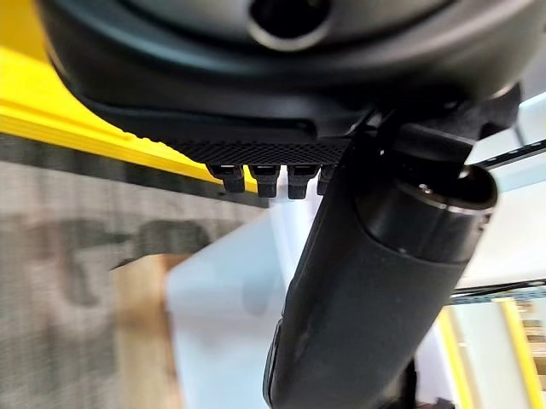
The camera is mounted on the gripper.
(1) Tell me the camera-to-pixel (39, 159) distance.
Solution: 433 mm
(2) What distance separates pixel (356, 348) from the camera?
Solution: 69 mm
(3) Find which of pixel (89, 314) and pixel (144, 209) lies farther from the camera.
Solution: pixel (144, 209)
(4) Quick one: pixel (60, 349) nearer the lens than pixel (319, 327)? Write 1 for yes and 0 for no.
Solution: 0
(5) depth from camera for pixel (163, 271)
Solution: 422 mm
